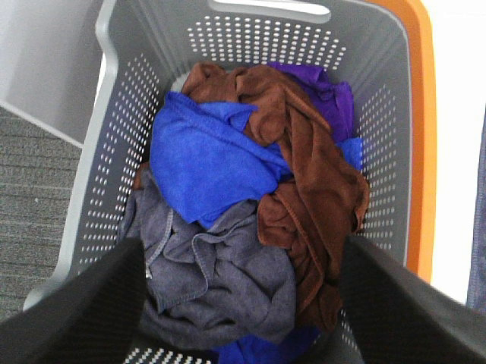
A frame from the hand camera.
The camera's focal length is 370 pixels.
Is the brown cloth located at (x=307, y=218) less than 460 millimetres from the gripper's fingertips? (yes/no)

yes

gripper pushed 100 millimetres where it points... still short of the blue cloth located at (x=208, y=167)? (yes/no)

yes

